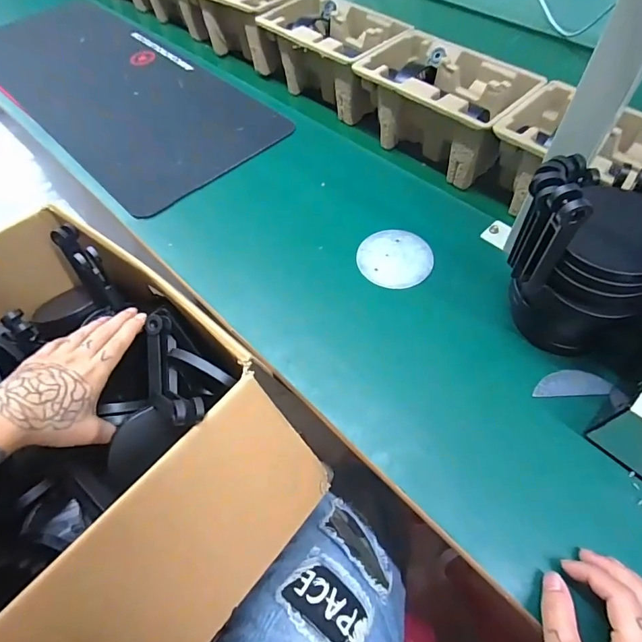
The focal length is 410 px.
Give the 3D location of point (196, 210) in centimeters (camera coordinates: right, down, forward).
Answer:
(-17.7, -15.7, 58.4)

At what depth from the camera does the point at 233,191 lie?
1.972 ft

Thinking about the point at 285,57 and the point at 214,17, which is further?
the point at 214,17

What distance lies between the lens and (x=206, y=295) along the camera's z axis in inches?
19.49

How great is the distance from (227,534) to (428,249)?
0.395 m

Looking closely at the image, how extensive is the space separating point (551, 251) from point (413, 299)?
0.179 metres

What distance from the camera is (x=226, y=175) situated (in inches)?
24.27

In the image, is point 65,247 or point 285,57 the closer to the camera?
point 65,247

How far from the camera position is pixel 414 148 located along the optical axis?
0.639 metres

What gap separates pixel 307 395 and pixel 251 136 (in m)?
0.451

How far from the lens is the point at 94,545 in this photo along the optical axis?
0.326m

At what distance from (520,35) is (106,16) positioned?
0.937 m

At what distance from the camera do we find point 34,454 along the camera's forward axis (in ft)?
1.291

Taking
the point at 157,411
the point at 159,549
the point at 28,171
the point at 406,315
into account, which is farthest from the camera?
the point at 28,171

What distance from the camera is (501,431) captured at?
1.333ft

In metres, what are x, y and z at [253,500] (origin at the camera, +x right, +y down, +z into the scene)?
(-0.070, 0.186, 0.424)

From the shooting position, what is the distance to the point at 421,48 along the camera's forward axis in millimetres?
607

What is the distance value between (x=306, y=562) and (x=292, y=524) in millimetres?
72

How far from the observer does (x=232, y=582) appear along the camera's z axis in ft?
1.376

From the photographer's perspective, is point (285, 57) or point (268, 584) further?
point (285, 57)

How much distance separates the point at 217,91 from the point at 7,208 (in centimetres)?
48.6

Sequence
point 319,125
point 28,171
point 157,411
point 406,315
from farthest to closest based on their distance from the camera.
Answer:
point 28,171 → point 319,125 → point 406,315 → point 157,411

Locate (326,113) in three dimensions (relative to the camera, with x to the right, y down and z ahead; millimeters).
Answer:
(10, -355, 700)
